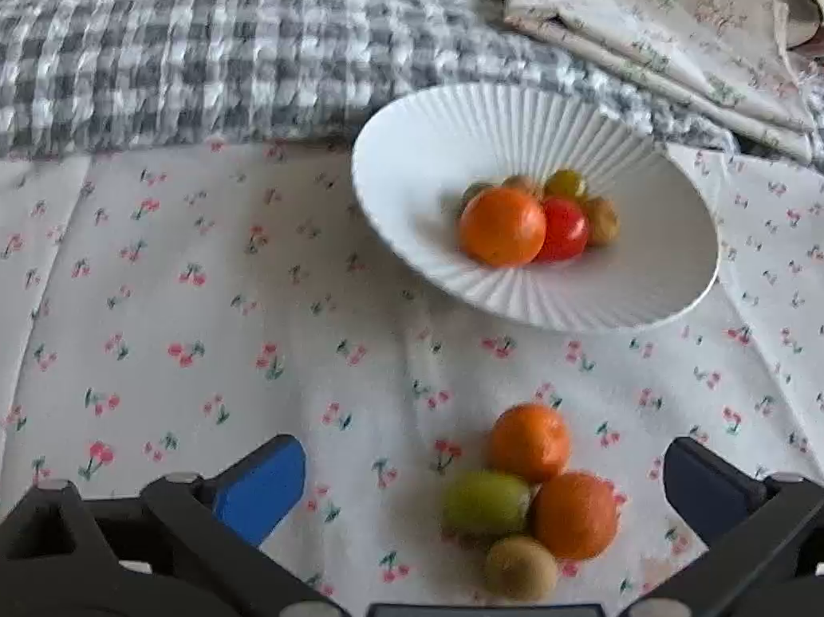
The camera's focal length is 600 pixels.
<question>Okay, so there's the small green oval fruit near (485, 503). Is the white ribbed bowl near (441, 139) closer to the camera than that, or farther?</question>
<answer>farther</answer>
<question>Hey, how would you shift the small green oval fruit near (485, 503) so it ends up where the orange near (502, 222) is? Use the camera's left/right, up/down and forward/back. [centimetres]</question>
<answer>0.9 to the right, 11.6 up, 7.0 forward</answer>
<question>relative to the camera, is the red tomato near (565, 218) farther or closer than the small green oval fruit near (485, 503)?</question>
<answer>farther</answer>
